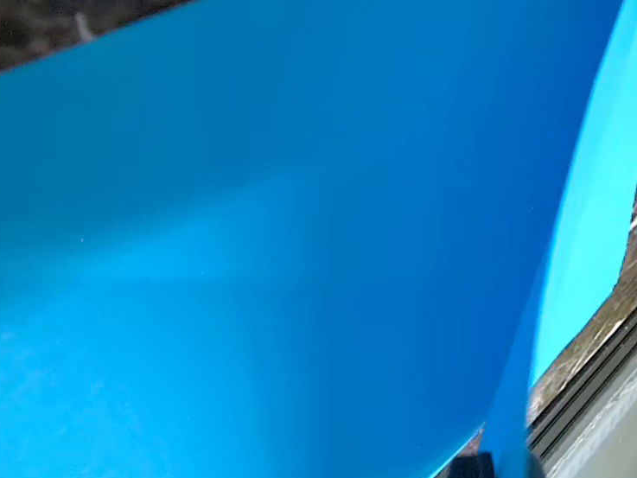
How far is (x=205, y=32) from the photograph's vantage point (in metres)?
0.086

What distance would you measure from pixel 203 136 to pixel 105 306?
2.8cm

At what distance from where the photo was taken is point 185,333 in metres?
0.115

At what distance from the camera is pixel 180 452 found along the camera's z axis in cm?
13.2

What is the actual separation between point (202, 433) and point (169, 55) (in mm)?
75

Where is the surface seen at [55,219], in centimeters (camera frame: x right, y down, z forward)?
(-3.3, -0.3, 9.1)

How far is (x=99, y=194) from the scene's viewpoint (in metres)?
0.092

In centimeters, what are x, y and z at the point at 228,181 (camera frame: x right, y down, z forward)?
(-1.3, -0.9, 10.2)

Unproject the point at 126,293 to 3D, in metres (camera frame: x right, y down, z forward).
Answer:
(-0.027, 0.007, 0.104)

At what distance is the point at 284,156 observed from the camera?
10.4cm

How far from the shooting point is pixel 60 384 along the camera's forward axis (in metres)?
0.107

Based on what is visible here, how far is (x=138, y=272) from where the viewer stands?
103mm

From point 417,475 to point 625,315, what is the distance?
159 mm

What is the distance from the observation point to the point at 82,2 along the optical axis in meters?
0.079

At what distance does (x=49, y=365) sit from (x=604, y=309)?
237 millimetres

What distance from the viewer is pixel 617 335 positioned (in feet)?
0.988

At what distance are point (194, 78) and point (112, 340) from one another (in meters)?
0.042
